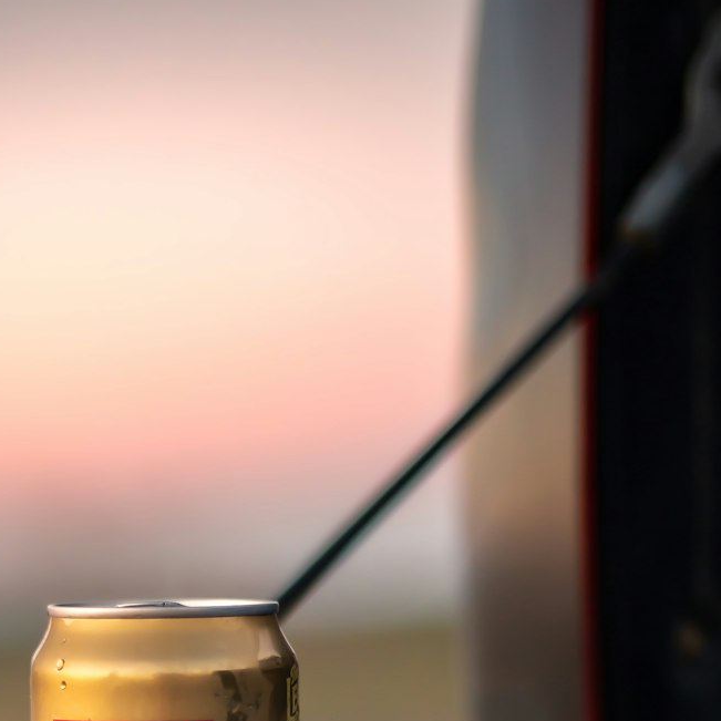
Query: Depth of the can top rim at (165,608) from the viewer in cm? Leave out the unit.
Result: 63.9
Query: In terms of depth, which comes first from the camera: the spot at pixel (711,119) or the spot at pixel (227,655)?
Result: spot at pixel (227,655)
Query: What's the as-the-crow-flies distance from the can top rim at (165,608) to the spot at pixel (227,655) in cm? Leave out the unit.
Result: 1.7
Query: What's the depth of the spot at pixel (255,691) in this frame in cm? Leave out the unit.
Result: 64.3
